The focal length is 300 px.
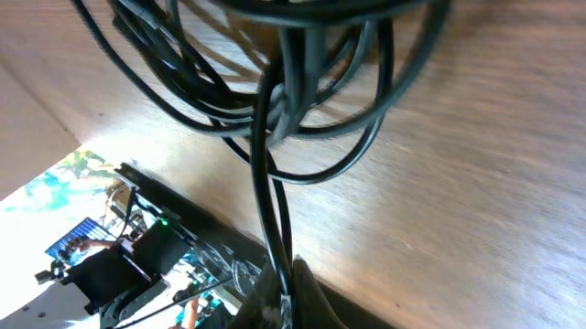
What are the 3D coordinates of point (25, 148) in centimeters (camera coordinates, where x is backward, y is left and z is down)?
(-68.9, 62.1, -3.6)

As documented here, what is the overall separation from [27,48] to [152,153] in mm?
213

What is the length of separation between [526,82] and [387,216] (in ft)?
0.26

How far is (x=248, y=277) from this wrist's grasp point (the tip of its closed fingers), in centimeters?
26.8

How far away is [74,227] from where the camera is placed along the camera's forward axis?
2.07 meters

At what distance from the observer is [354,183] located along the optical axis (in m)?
0.13

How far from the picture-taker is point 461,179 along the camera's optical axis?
93 millimetres

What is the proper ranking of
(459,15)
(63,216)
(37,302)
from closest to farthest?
(459,15) → (37,302) → (63,216)

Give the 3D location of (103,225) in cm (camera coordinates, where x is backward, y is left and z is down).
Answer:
(-213.3, 134.9, 44.6)

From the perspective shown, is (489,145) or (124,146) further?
(124,146)

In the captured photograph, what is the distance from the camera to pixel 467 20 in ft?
0.20

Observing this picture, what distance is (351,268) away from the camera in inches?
8.02

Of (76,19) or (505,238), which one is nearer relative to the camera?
(505,238)

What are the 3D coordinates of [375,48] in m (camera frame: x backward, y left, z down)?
(-0.079, -0.023, -0.031)

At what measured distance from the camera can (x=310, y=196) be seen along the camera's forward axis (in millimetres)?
166

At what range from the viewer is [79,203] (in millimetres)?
2102

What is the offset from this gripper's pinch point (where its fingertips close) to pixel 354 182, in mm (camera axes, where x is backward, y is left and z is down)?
(-35, -28, -27)

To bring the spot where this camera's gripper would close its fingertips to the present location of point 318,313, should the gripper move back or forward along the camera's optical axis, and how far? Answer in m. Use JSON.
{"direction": "back", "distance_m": 0.035}

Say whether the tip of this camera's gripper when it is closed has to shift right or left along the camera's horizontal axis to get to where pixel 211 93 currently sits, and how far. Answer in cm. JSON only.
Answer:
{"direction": "left", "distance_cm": 3.0}

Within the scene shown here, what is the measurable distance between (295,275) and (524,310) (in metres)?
0.11

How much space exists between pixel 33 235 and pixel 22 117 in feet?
6.01

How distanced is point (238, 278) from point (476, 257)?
0.29 m

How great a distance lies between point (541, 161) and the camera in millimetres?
73

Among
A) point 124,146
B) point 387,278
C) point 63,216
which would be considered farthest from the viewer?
point 63,216

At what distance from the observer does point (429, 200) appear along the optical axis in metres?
0.11

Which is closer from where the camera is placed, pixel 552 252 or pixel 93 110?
pixel 552 252
